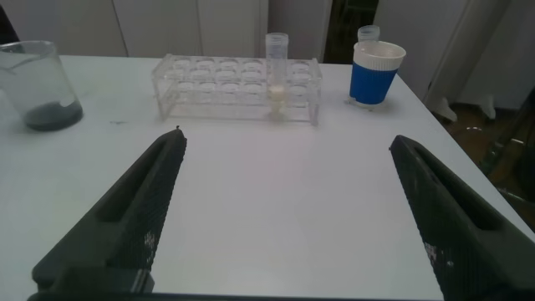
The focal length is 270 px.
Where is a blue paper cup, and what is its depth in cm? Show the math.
Location: (378, 55)
Edges: (374, 106), (380, 42)
Size in pixels = √((380 - 374)² + (106 - 42)²) = 64 px
Actual size ≈ 10.0 cm
Distance = focal length · actual size / size in pixels = 270 · 10.0 / 64 = 42.2 cm
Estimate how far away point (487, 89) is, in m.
1.73
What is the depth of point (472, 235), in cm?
7.4
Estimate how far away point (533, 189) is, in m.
1.12
